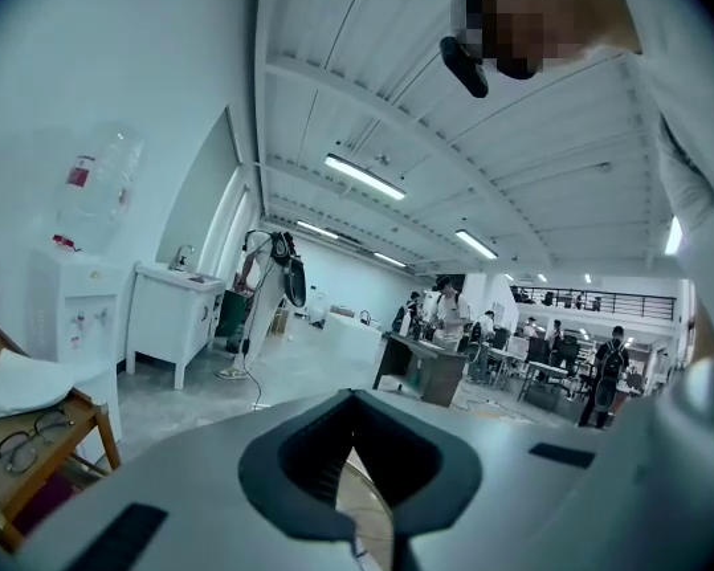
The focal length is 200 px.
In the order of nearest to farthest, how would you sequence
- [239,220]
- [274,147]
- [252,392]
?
[252,392], [274,147], [239,220]

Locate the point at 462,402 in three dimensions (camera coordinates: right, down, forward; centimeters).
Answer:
(160.5, 174.9, 255.8)

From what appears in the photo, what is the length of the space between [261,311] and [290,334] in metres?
2.53

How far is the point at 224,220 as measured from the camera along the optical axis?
290.7cm

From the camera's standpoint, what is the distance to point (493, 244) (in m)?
4.03

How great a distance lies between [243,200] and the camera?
3811mm

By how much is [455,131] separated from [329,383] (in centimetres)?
324.5

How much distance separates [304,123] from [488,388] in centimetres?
567.1

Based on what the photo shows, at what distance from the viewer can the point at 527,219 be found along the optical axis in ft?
9.19

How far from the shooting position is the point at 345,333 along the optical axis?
3.60m

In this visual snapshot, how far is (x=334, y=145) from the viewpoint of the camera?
2.57 metres

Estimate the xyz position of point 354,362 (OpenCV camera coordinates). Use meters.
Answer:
(-0.043, 1.362, 3.392)

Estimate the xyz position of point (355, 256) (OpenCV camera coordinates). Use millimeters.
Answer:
(-32, -730, 4950)

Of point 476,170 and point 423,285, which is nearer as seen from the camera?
point 476,170

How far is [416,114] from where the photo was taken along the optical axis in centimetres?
172.6

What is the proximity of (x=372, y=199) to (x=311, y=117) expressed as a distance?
2.05 metres

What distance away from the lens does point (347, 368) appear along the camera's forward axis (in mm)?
2923

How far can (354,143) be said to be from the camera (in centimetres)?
245.4

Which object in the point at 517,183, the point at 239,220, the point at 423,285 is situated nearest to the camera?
the point at 517,183

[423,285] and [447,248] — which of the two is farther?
[423,285]

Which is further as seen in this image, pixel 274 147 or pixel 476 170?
pixel 274 147

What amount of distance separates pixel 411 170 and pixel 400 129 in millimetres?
964

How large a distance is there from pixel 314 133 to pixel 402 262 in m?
3.57
